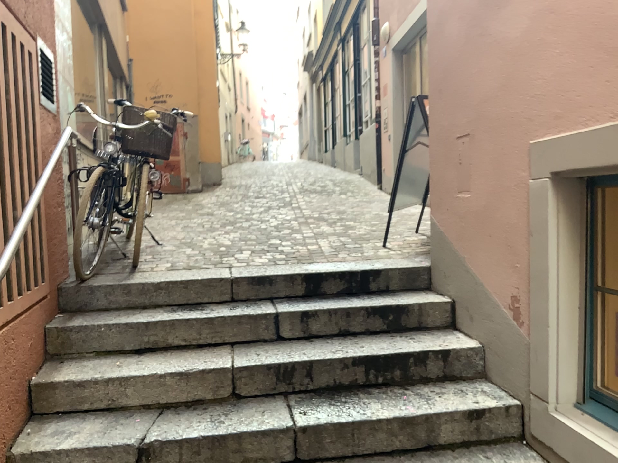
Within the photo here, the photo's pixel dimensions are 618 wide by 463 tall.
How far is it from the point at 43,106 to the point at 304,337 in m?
1.82

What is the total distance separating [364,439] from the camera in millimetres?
2180

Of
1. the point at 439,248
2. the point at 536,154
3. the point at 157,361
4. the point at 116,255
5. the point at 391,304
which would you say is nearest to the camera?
the point at 536,154

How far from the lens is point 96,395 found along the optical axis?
2273 millimetres

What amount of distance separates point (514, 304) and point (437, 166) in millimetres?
1082

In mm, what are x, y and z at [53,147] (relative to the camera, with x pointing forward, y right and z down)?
(2783, -1350, -456)

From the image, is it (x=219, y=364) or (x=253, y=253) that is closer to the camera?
(x=219, y=364)

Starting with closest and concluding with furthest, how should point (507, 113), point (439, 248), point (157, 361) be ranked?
point (507, 113) → point (157, 361) → point (439, 248)

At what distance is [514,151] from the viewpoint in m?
2.25

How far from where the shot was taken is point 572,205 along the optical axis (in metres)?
2.00

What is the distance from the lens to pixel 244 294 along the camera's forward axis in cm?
308

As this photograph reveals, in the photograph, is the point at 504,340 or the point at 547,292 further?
the point at 504,340

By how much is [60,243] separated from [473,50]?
2481 millimetres

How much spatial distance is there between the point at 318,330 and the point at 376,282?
699mm

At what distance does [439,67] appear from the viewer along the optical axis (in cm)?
304

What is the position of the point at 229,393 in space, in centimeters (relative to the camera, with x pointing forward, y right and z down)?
(238, -34, 74)

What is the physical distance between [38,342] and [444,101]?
246cm

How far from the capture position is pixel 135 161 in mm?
3312

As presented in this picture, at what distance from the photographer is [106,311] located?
2.88 meters

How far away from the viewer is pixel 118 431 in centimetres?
216

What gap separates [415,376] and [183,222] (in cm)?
285

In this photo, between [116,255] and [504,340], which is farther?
[116,255]

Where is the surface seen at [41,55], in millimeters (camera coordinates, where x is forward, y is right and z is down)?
(2713, -1379, -926)
